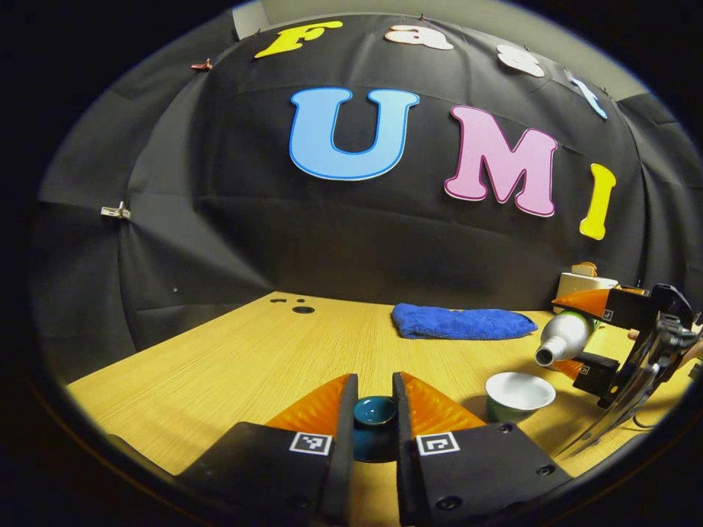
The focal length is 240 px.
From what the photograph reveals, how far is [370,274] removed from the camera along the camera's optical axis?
623mm

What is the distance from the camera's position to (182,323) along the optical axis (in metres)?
0.486

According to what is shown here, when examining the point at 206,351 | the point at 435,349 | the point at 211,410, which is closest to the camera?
the point at 211,410

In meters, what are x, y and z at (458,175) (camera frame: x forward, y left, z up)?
(0.516, -0.268, 0.260)

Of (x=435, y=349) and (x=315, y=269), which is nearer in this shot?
(x=435, y=349)

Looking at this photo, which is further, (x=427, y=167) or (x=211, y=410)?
(x=427, y=167)

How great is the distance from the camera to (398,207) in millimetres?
562

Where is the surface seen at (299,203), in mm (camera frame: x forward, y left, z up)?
(578, 135, 176)

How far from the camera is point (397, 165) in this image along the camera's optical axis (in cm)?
52.9

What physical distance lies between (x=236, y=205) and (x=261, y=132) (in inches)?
9.47

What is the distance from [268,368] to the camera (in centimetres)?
26.6

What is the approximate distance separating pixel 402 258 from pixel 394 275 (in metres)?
0.059

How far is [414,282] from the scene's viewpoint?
0.616m

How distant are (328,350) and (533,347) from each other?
411 mm

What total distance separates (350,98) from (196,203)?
0.545 m

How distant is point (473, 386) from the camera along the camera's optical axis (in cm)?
24.1

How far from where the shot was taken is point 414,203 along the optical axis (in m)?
0.555
